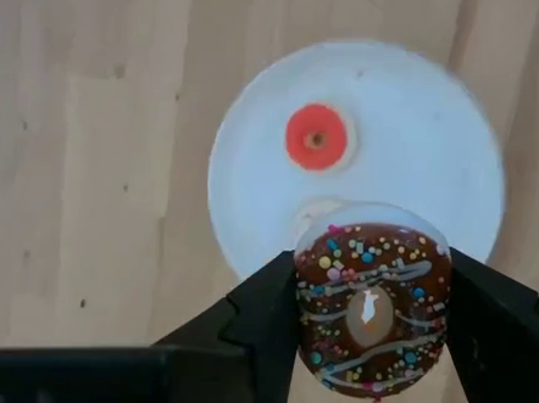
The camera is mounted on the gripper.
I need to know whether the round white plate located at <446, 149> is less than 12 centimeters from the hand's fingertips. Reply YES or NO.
NO
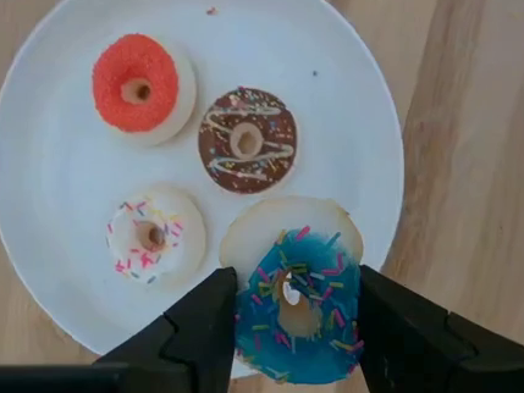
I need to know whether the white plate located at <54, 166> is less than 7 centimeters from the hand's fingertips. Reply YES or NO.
NO
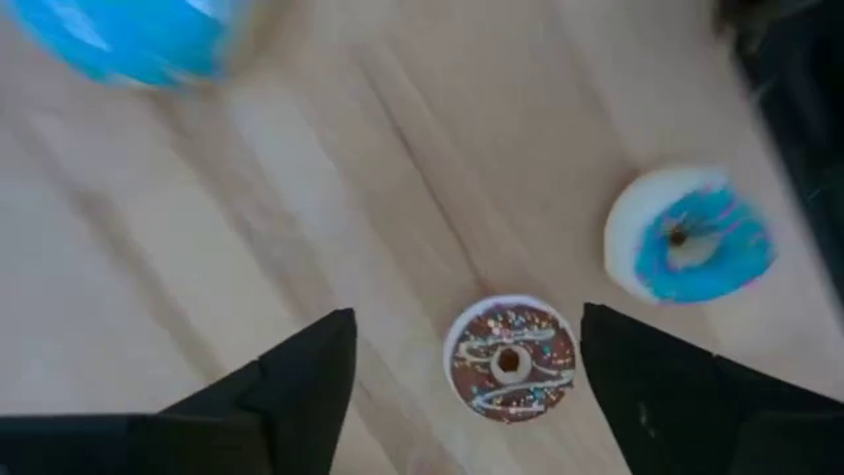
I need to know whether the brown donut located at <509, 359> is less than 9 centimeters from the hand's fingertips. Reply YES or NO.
YES
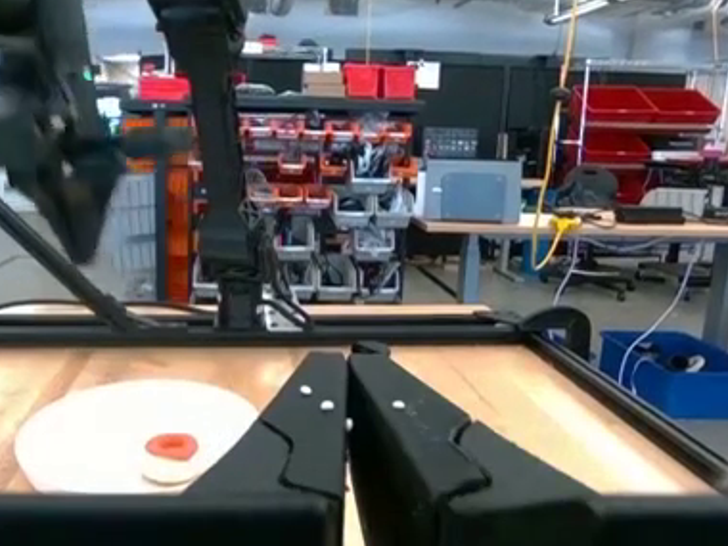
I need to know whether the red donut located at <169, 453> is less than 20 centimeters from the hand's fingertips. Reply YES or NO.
NO
